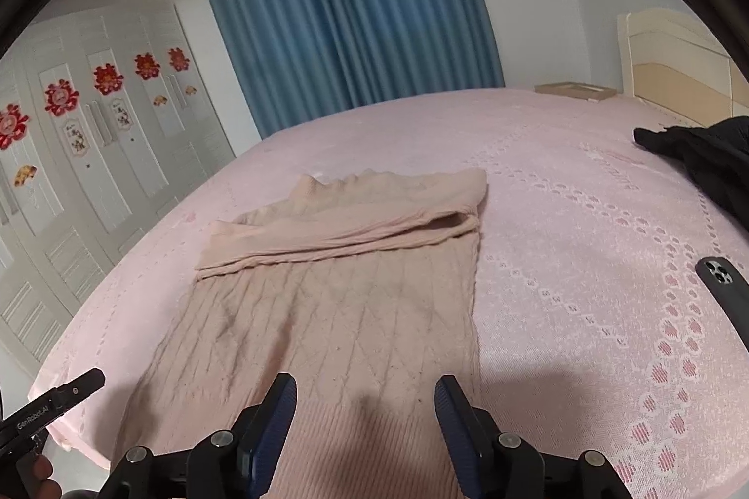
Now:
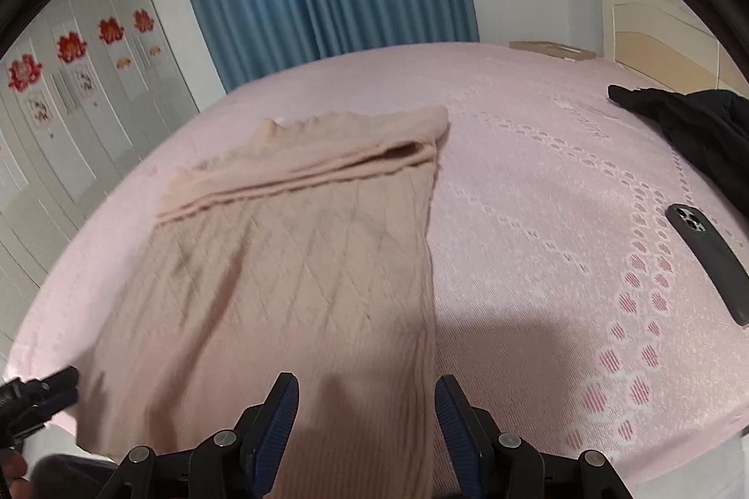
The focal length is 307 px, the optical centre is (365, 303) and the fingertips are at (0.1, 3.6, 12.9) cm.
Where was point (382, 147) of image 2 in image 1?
[426, 217]
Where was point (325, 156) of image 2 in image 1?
[369, 224]
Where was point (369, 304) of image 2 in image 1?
[420, 387]
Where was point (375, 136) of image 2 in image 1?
[417, 201]
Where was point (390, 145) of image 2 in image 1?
[434, 215]
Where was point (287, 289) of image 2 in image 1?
[338, 367]
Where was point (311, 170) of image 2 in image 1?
[356, 238]
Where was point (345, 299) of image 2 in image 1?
[397, 381]
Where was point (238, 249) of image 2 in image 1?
[286, 318]
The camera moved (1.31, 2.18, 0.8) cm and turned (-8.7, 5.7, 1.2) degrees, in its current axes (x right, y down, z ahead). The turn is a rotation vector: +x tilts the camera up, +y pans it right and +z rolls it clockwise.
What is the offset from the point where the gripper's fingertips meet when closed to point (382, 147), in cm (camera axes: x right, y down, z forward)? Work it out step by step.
In image 1: (426, 217)
Lens distortion: too large to triangulate
Estimated depth: about 26.5 cm
Right of the camera: about 1.7 cm
Down from the camera: about -14.9 cm
Offset = (right, down, depth) - fingertips = (1.7, -14.9, 26.5) - (0.1, 3.6, 12.9) = (1.6, -18.5, 13.6) cm
Between the fingers? no
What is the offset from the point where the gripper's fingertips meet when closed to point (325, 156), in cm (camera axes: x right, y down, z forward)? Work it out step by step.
In image 1: (369, 224)
Lens distortion: too large to triangulate
Estimated depth: about 28.6 cm
Right of the camera: about -4.1 cm
Down from the camera: about -15.0 cm
Offset = (right, down, depth) - fingertips = (-4.1, -15.0, 28.6) - (0.1, 3.6, 12.9) = (-4.2, -18.6, 15.7) cm
Between the fingers? no
